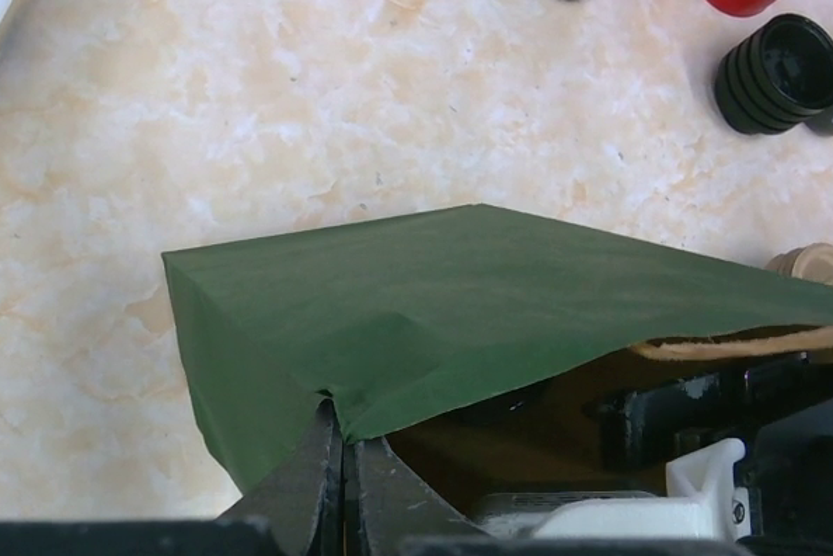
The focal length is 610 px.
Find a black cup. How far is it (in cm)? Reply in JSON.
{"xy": [779, 76], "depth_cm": 52.1}
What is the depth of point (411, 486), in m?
0.092
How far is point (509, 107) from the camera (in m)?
0.498
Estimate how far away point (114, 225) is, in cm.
40.6
